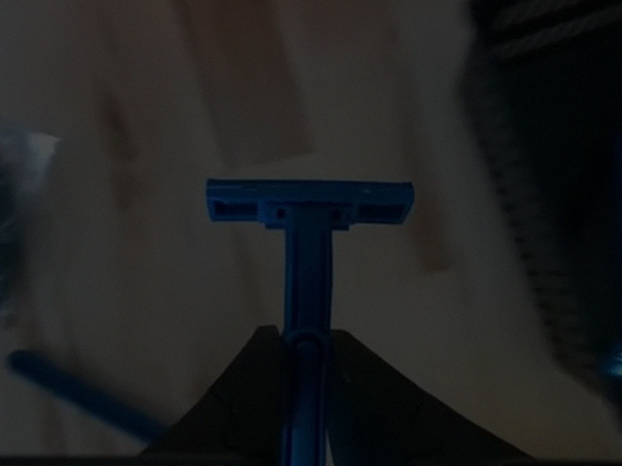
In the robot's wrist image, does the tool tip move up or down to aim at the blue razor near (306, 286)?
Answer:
Up.
